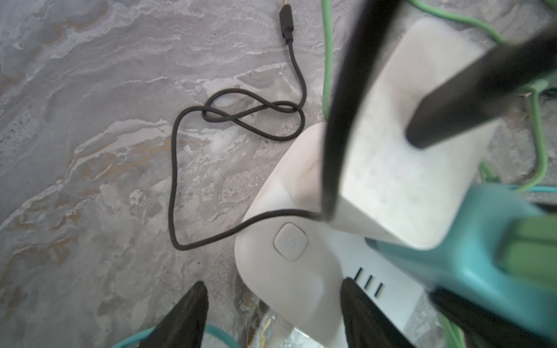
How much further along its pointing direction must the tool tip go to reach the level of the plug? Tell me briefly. 111 millimetres ahead.
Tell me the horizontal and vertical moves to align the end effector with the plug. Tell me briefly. 11 millimetres to the right and 122 millimetres up, roughly.
